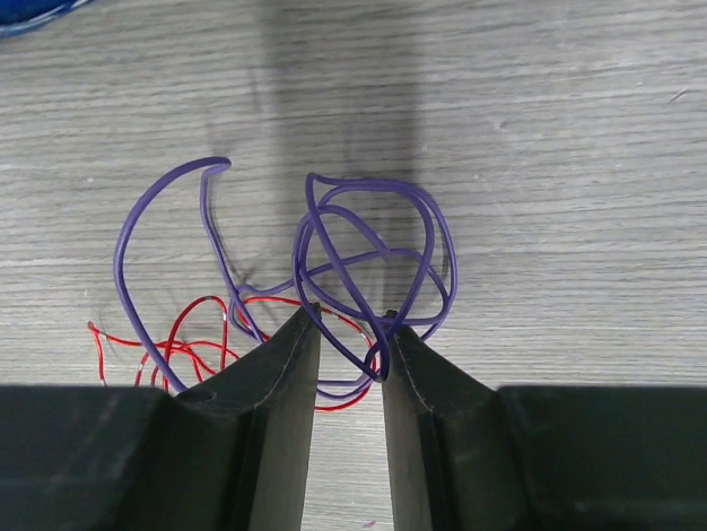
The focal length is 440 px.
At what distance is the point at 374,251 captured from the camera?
0.142 m

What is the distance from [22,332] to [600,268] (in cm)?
22.3

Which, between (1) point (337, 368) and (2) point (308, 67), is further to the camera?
(1) point (337, 368)

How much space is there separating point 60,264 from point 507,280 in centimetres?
15.8

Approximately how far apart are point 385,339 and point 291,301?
0.169ft

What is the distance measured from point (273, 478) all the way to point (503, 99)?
4.00 inches

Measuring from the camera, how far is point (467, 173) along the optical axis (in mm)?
125

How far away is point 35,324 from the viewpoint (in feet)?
0.592

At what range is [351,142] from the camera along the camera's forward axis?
0.406 ft

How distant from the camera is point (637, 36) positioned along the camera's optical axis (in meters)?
0.102

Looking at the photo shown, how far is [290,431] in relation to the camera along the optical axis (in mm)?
85

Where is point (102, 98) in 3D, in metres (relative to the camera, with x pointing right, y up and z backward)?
(-0.072, 0.047, -0.125)

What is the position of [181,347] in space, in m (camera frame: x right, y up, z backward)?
(-0.069, -0.033, -0.176)

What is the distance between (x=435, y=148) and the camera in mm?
122

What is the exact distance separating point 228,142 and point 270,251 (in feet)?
0.122

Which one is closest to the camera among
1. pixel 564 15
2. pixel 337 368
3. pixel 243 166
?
pixel 564 15

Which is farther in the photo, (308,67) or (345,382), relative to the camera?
(345,382)

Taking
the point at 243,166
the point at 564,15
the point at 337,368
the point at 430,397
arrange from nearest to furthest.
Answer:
the point at 430,397, the point at 564,15, the point at 243,166, the point at 337,368

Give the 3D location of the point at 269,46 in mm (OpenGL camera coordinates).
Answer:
(-22, 56, -113)

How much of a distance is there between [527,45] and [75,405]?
0.378 ft

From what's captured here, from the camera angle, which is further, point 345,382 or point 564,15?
point 345,382

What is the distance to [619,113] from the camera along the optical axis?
0.366 feet

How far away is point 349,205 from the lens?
134mm
